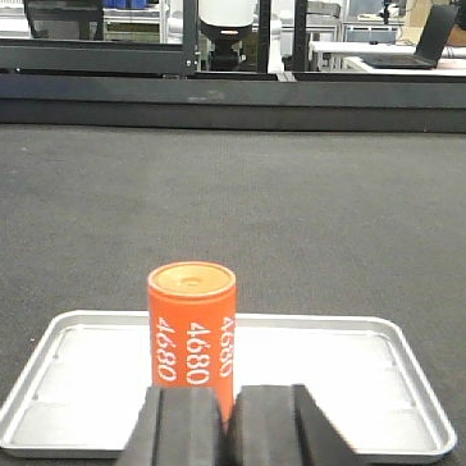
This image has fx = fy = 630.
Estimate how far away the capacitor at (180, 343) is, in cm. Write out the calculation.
Physical span ≈ 3.9 cm
Edges: (151, 343), (234, 343)
Span in the image = 234 - 151 = 83 px
Depth = focal length * physical span / span in the image = 630 * 3.9 / 83 = 29.6 cm
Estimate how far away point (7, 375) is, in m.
0.383
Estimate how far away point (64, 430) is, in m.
0.333
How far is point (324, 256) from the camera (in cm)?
56.2
